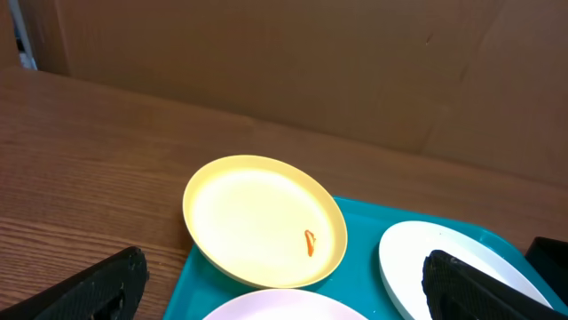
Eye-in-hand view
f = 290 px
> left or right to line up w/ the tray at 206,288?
Left.
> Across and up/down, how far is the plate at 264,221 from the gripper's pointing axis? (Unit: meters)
Left by 0.02 meters / down by 0.14 meters.
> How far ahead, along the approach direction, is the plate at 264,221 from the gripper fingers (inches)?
8 inches.
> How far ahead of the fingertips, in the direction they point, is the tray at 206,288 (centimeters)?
11 centimeters.
